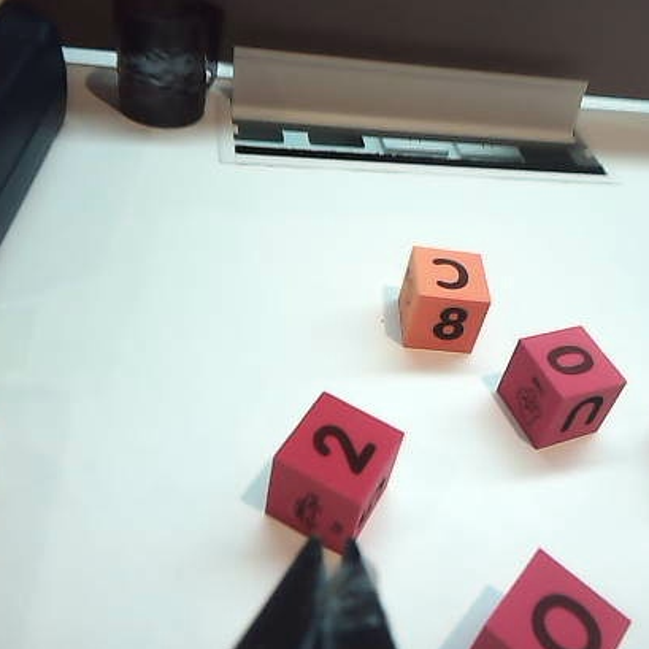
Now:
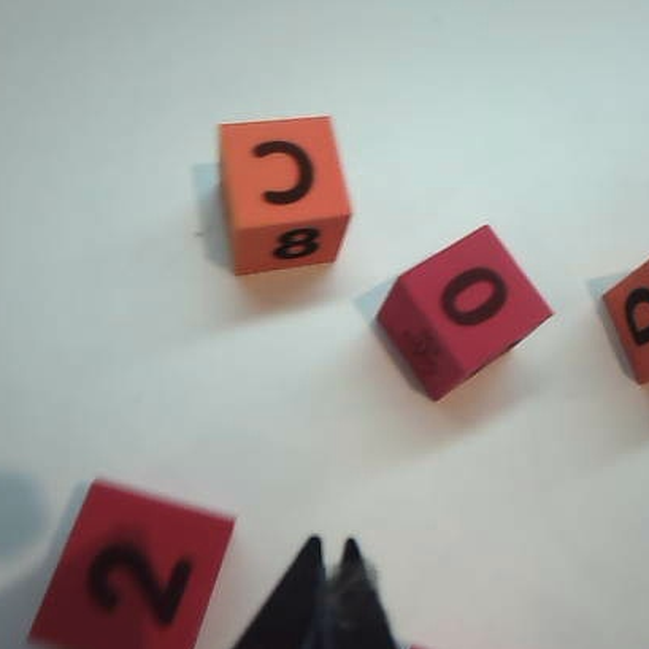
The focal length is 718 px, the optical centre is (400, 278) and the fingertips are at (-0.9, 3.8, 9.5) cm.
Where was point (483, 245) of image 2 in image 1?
[577, 335]
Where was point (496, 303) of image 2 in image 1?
[586, 367]
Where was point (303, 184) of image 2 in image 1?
[461, 282]
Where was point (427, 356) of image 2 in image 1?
[534, 403]
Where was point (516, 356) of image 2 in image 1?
[600, 438]
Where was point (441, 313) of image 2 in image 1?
[548, 363]
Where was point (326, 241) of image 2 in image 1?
[468, 327]
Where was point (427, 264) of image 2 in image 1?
[538, 337]
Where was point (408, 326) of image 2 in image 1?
[521, 381]
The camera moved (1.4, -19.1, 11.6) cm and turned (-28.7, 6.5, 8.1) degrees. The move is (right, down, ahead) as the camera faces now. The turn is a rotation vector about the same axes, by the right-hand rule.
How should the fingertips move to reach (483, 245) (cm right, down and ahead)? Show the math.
In image 1: (577, 335)
Lens distortion: small
Corrected for the turn = (577, 335) rotated by (28.7, -6.5, -8.1) degrees = (484, -63)
Disparity in y = -63 - 245 = -308 px
Pixels from centre = -63 - 278 = -341 px
Depth = (focal length * move down - pixels from centre * move ahead) / disparity = (718 * (-19.1) - (-341) * 11.6) / (-308) = (-13713.8 - (-3955.6)) / (-308) = -9758.2 / (-308) = 31.7 cm
Right of the camera = (x - centre x) * depth / focal length = (483 - 400) * 31.7 / 718 = 3.7 cm
Down from the camera = (y - centre y) * depth / focal length = (245 - 278) * 31.7 / 718 = -1.5 cm
Offset = (right, down, depth) - fingertips = (3.7, -1.5, 31.7) - (-0.9, 3.8, 9.5) = (4.6, -5.3, 22.2) cm
Would closing now pinch that exact spot? no
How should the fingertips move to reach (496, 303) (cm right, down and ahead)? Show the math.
In image 1: (586, 367)
Lens distortion: small
Corrected for the turn = (586, 367) rotated by (28.7, -6.5, -8.1) degrees = (495, -27)
Disparity in y = -27 - 303 = -330 px
Pixels from centre = -27 - 278 = -305 px
Depth = (focal length * move down - pixels from centre * move ahead) / disparity = (718 * (-19.1) - (-305) * 11.6) / (-330) = (-13713.8 - (-3538)) / (-330) = -10175.8 / (-330) = 30.8 cm
Right of the camera = (x - centre x) * depth / focal length = (496 - 400) * 30.8 / 718 = 4.1 cm
Down from the camera = (y - centre y) * depth / focal length = (303 - 278) * 30.8 / 718 = 1.1 cm
Offset = (right, down, depth) - fingertips = (4.1, 1.1, 30.8) - (-0.9, 3.8, 9.5) = (5.0, -2.7, 21.3) cm
Would closing now pinch that exact spot? no
